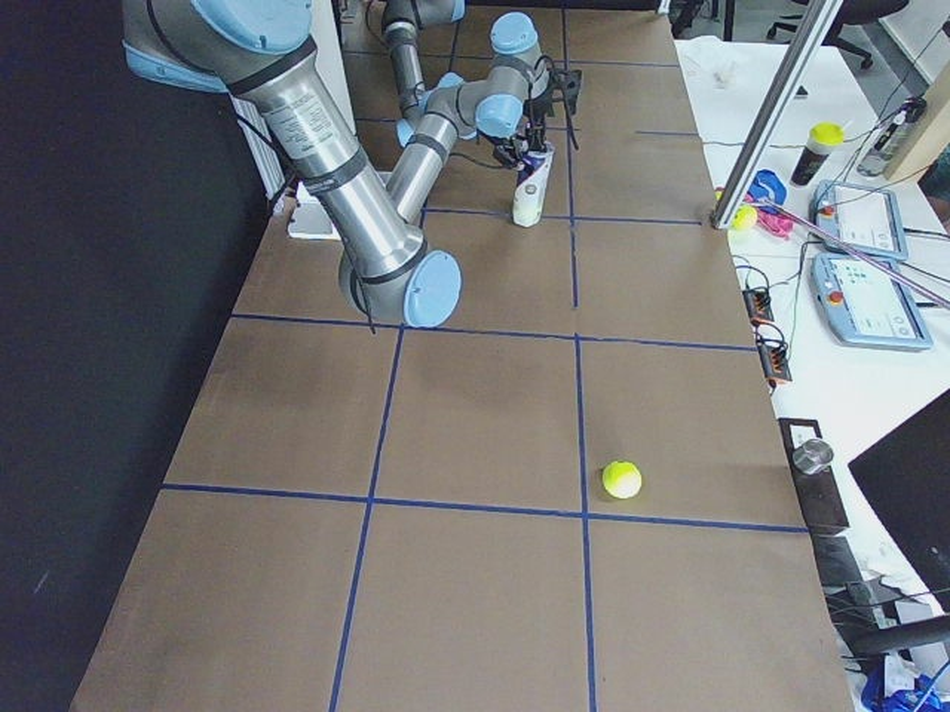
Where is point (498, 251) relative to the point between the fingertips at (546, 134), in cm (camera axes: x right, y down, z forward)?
-10.4, 23.6, 15.9
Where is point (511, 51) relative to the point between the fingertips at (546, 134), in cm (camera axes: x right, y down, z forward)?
-10.0, -2.6, -29.8
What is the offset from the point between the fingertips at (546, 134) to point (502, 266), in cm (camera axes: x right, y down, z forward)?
-9.4, 27.9, 12.7
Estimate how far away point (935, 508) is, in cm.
84.1
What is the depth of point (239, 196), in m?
1.470
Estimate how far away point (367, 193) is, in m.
0.723
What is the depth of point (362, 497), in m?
1.028
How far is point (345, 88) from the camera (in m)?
1.192
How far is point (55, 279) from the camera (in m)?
0.831
